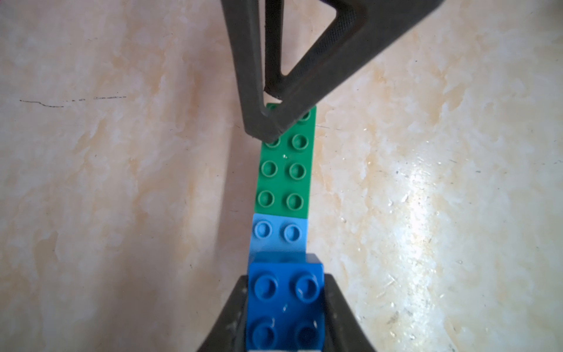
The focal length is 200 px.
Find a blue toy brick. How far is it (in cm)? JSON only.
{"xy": [278, 232], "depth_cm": 10.3}
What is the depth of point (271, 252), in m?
0.098
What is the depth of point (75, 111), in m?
0.233
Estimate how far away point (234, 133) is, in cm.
20.8
